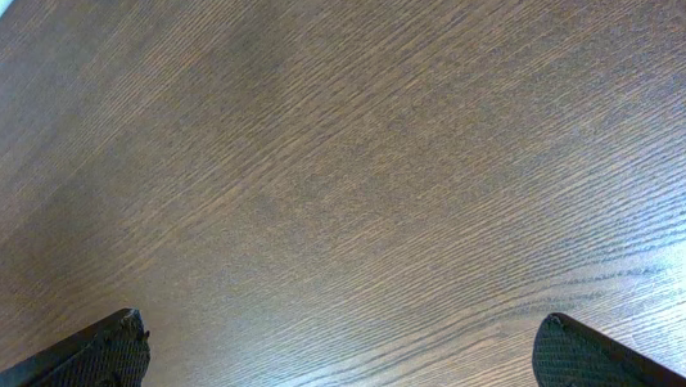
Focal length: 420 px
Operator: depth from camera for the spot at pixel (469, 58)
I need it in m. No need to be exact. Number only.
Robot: 0.25
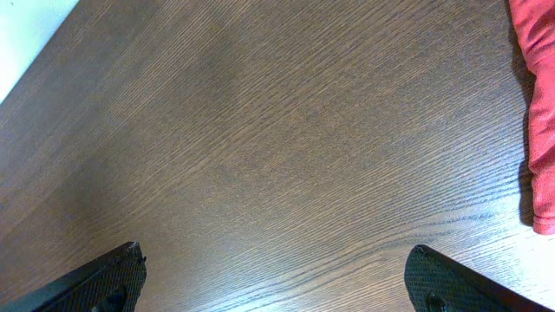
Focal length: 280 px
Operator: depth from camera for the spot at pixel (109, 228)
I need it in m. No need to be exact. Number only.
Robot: 0.38
